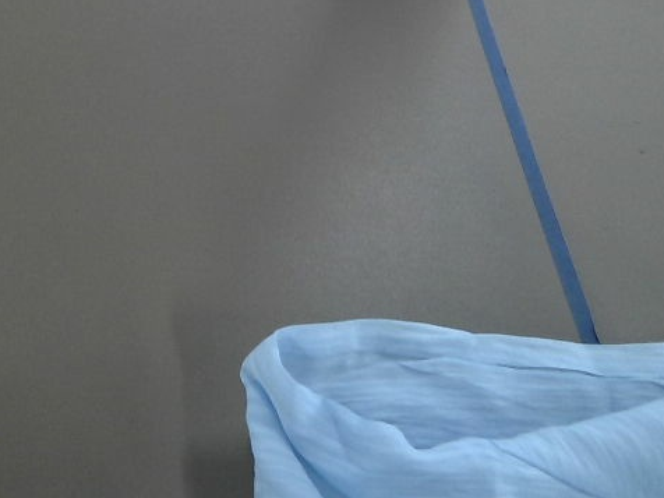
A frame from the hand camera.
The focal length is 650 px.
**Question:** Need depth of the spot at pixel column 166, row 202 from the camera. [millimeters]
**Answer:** 281 millimeters.

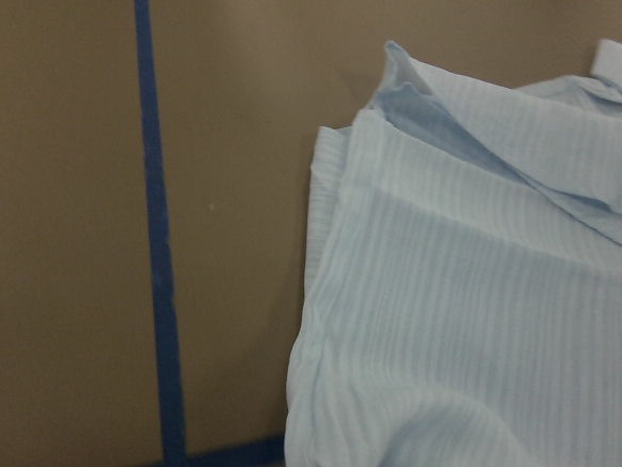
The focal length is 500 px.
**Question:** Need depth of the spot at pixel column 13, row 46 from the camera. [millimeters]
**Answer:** 322 millimeters.

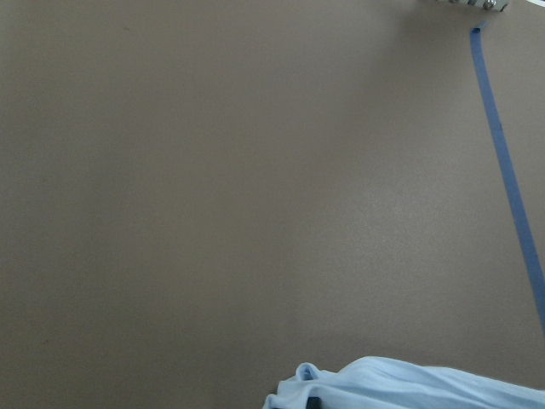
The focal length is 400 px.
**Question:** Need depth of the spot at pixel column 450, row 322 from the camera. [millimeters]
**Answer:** 218 millimeters.

